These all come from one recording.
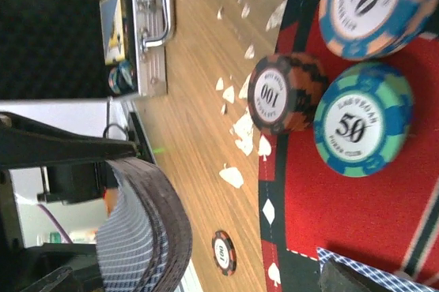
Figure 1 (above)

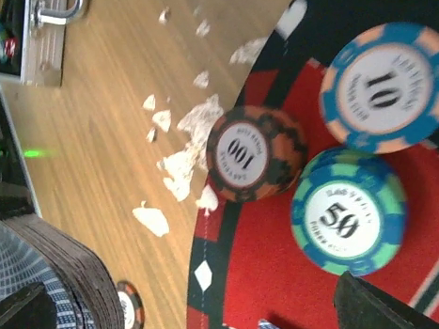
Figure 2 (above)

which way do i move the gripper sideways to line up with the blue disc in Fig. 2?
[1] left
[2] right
[2] right
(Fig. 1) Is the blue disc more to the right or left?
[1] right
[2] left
[1] right
